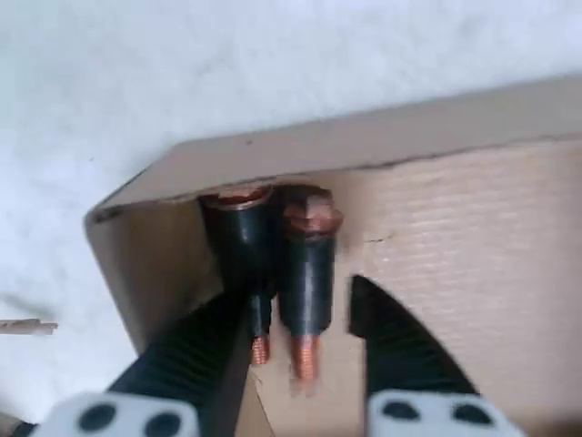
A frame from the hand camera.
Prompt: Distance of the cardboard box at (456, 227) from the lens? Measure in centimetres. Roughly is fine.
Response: The range from the camera to the cardboard box at (456, 227) is 13 centimetres.

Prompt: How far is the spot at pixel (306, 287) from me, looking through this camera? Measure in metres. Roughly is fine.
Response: The distance from the camera to the spot at pixel (306, 287) is 0.12 metres.

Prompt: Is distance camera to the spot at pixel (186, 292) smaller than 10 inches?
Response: Yes.

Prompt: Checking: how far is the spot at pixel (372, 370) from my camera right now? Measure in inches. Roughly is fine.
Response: Measured from the camera, the spot at pixel (372, 370) is 3 inches away.

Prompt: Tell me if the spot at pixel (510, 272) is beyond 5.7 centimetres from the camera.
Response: Yes.

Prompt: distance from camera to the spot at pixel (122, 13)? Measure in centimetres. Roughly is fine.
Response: The estimated depth of the spot at pixel (122, 13) from the camera is 11 centimetres.

